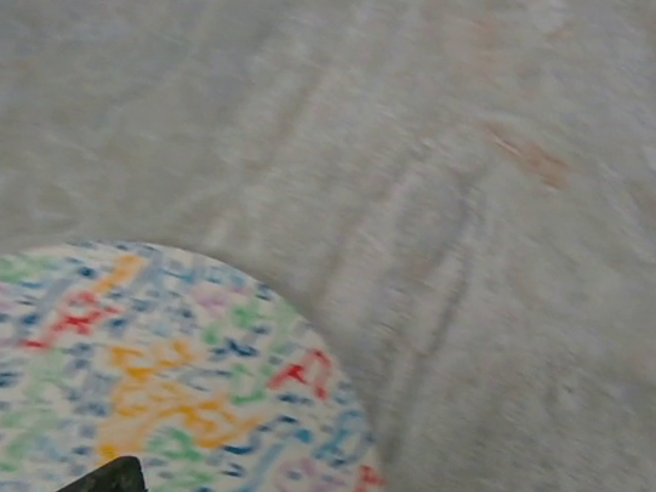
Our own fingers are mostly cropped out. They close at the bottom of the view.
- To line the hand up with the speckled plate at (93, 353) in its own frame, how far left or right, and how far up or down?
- left by 12.7 cm, down by 4.7 cm
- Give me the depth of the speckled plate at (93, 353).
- 21.7 cm
